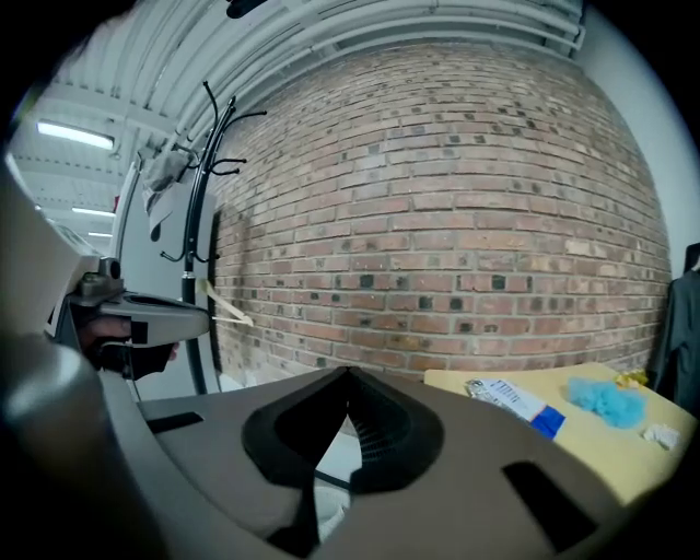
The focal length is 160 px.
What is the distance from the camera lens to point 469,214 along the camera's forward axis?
1.254 feet

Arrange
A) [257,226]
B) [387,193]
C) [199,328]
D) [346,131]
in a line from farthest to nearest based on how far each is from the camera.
[257,226]
[346,131]
[387,193]
[199,328]

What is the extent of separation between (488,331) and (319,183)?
2.439 feet

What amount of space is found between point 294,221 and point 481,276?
660mm

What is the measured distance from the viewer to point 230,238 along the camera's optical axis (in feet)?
2.636

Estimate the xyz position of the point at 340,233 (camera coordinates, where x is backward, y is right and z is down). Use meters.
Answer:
(-0.533, -0.029, -0.172)

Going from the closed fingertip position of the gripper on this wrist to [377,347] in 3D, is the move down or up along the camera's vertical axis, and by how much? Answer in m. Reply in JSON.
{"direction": "down", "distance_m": 0.138}

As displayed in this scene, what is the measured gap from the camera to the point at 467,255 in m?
0.390

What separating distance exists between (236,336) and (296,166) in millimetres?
901

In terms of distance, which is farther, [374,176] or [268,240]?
[268,240]

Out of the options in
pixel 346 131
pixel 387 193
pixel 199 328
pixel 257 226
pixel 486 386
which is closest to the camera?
pixel 199 328

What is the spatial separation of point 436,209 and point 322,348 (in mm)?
583

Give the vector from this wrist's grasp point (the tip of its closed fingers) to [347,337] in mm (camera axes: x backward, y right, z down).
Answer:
(-421, 0, 118)

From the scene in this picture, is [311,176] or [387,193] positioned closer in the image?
[387,193]

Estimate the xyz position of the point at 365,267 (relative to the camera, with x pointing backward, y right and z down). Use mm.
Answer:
(-502, 50, -55)

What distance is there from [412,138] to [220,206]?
1.173 m

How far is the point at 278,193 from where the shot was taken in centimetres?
65.2

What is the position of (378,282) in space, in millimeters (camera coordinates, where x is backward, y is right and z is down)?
(-487, 88, -8)

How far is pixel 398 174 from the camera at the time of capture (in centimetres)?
45.5

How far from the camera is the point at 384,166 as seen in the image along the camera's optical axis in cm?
47.3

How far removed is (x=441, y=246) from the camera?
1.368 ft

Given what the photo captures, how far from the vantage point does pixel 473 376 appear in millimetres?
341

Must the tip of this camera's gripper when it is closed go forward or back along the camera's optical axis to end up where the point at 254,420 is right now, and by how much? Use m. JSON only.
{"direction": "back", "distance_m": 0.067}

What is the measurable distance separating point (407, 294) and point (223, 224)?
1.096m

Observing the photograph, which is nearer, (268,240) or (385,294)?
(385,294)

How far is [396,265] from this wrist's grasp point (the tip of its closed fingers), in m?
0.403

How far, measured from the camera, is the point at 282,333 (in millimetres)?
637
